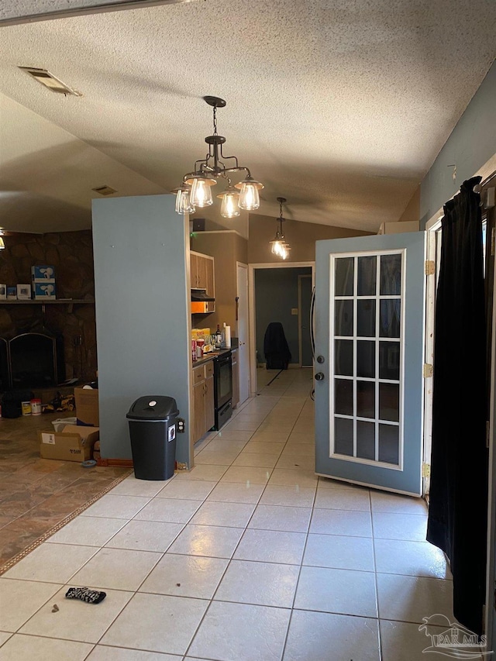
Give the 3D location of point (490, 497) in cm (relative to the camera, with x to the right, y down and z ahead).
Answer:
(100, 68, 188)

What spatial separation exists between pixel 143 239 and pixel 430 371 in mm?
2681

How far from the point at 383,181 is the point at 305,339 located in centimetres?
656

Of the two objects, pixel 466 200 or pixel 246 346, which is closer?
pixel 466 200

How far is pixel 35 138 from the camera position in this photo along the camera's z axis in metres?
3.97

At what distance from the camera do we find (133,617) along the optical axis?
87.5 inches

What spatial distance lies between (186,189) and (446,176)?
1657mm

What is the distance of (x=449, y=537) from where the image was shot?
7.82ft

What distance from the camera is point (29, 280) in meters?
7.28

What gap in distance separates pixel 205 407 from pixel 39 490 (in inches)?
70.8

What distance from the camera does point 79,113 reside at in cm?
339

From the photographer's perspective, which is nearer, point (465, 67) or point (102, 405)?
point (465, 67)

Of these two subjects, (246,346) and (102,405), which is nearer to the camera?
(102,405)

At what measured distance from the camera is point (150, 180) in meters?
5.46

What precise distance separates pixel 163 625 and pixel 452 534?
144cm

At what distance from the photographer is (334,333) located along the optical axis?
3.81 meters

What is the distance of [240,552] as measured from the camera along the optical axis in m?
2.78

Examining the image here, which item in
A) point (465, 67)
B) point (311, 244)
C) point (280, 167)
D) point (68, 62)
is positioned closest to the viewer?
point (465, 67)

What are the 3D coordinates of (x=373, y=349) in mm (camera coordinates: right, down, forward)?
(996, 154, 3646)

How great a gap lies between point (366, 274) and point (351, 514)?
181 cm

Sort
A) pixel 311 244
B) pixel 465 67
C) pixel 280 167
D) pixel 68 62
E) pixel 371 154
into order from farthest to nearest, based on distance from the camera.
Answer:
1. pixel 311 244
2. pixel 280 167
3. pixel 371 154
4. pixel 68 62
5. pixel 465 67

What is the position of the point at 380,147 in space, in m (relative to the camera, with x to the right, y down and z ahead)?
(0.88, -1.22, 3.06)

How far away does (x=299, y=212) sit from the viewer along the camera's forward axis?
641 cm
